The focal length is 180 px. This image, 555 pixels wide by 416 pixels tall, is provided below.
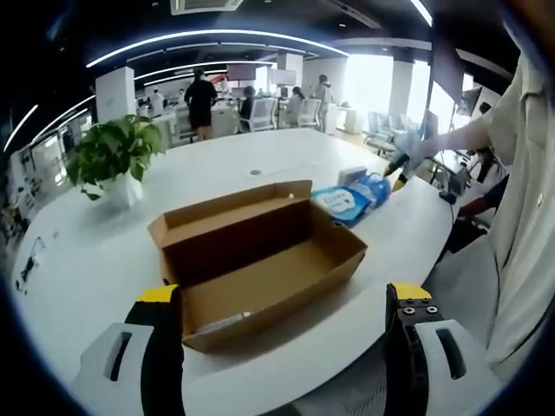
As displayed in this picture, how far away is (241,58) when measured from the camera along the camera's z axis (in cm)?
480.9

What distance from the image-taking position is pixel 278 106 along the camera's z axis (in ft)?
10.588

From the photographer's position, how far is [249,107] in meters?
2.421

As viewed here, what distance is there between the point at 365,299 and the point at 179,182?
65.4 centimetres

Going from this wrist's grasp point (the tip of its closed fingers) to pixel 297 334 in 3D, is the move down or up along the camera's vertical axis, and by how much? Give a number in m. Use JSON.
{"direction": "down", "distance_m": 0.142}

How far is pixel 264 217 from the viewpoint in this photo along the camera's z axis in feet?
1.051

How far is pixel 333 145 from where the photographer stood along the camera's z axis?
98.1 centimetres

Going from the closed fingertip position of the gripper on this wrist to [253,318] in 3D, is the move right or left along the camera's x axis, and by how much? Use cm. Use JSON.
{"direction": "left", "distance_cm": 3.3}

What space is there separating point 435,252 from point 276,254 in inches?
16.34

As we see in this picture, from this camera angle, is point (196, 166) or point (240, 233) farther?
point (196, 166)

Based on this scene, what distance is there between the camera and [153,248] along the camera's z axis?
0.334 meters

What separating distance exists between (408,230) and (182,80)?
7092mm

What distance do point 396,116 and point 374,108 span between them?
1306 millimetres

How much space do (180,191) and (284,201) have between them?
0.370 meters

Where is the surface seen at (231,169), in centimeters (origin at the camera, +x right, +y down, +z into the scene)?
(-19.8, -14.0, 66.3)

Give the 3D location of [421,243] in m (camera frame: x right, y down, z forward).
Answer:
(0.360, 0.099, 0.377)

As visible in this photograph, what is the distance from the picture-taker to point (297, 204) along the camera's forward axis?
13.76 inches

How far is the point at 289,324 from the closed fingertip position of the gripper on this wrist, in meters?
0.174

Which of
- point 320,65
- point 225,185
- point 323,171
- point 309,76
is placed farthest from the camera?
point 309,76

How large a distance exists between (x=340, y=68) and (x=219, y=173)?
597.1 centimetres

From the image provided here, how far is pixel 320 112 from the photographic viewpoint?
10.717ft

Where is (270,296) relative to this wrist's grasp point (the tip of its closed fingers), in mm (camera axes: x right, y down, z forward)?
(-21, 100, 153)

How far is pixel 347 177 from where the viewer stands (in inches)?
21.24

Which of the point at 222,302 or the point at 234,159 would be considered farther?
the point at 234,159

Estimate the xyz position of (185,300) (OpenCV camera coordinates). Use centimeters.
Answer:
(-17.1, 16.2, 25.1)

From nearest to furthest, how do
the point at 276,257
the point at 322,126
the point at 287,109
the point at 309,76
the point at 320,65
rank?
1. the point at 276,257
2. the point at 287,109
3. the point at 322,126
4. the point at 320,65
5. the point at 309,76

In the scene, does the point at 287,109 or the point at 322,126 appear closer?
the point at 287,109
